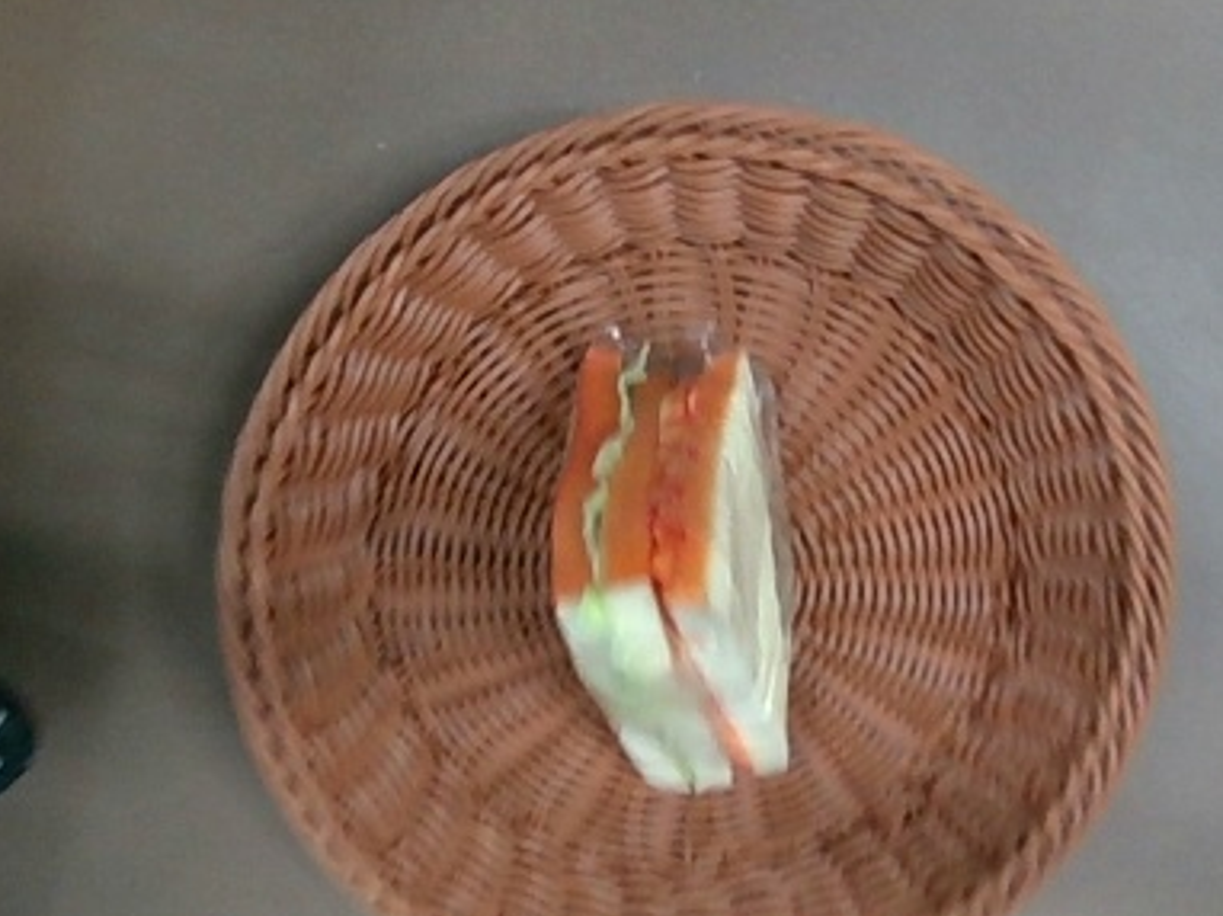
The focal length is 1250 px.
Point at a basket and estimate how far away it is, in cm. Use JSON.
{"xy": [955, 744], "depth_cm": 43.2}
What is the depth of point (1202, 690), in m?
0.453
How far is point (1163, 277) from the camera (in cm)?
41.9
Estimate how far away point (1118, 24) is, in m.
0.401
